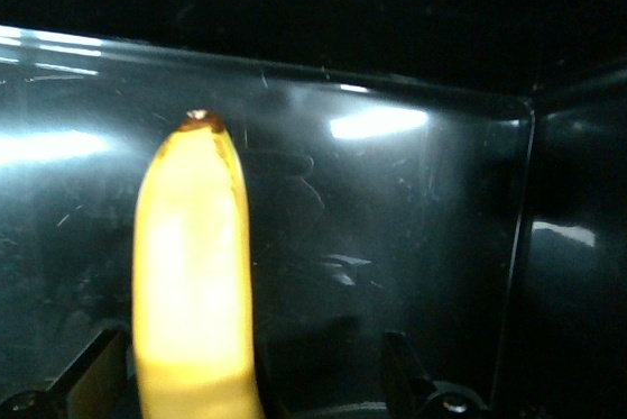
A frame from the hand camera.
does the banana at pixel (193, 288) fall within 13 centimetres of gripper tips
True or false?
True.
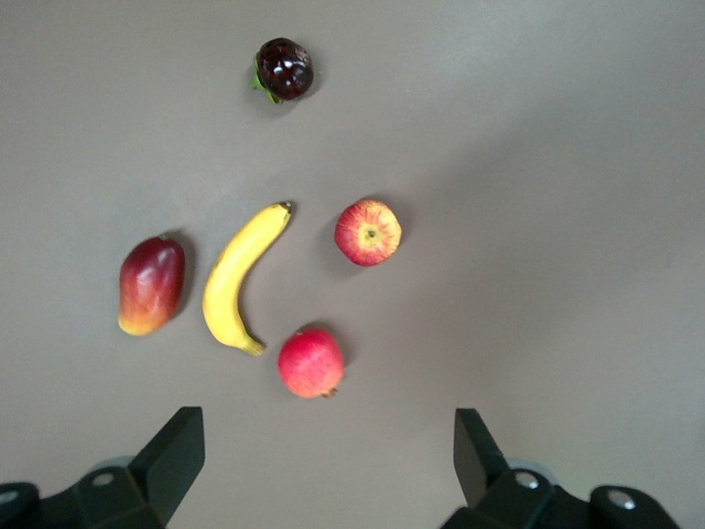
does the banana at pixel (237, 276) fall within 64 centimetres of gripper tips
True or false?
True.
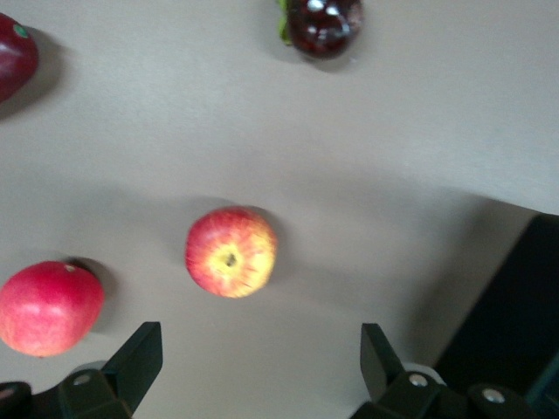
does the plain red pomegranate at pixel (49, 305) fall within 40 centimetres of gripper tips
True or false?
True.
